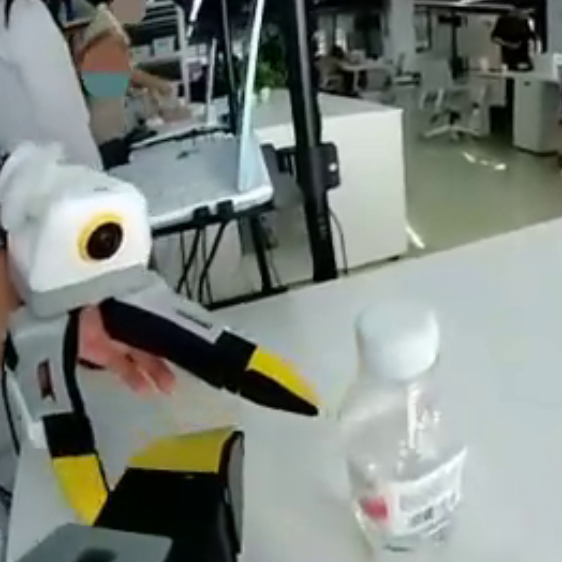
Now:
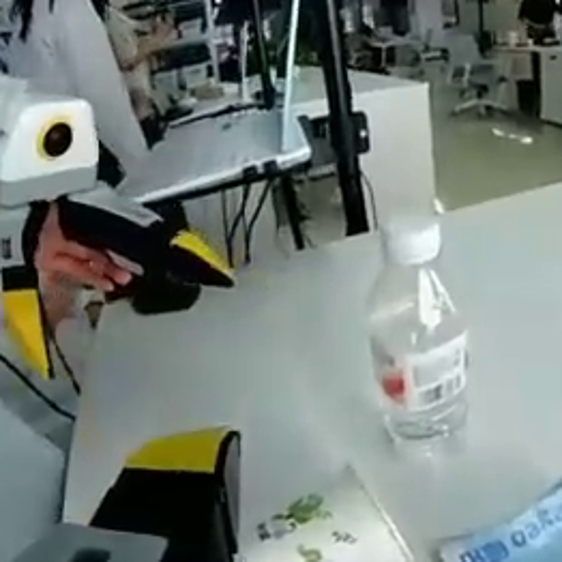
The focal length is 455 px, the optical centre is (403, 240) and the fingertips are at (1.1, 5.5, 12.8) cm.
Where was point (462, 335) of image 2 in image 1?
[458, 456]
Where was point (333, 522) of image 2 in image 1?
out of view
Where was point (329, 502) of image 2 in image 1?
out of view
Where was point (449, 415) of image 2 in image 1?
[441, 529]
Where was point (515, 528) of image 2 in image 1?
out of view
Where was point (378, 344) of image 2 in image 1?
[357, 469]
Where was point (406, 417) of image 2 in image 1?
[390, 536]
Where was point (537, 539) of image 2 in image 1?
out of view
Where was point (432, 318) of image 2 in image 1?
[421, 443]
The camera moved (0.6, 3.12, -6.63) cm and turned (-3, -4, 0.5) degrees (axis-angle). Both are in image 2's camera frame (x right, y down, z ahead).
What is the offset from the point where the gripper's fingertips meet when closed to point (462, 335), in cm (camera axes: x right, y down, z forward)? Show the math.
In image 1: (458, 456)
Lens distortion: too large to triangulate
Estimated depth: about 25.8 cm
Right of the camera = (x - centre x) * depth / focal length = (462 - 403) * 25.8 / 455 = 3.3 cm
Down from the camera = (y - centre y) * depth / focal length = (335 - 240) * 25.8 / 455 = 5.4 cm
Offset = (right, down, depth) - fingertips = (3.3, 5.4, 25.8) - (1.1, 5.5, 12.8) = (2.2, -0.1, 13.0) cm
Between the fingers? no
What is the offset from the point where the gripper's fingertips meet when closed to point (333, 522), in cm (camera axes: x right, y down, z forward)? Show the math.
In image 1: out of view, so can't triangulate
Estimated depth: about 19.8 cm
Right of the camera: about -3.6 cm
Down from the camera: about 14.5 cm
Offset = (right, down, depth) - fingertips = (-3.6, 14.5, 19.8) - (1.1, 5.5, 12.8) = (-4.7, 9.0, 7.0) cm
Between the fingers? no
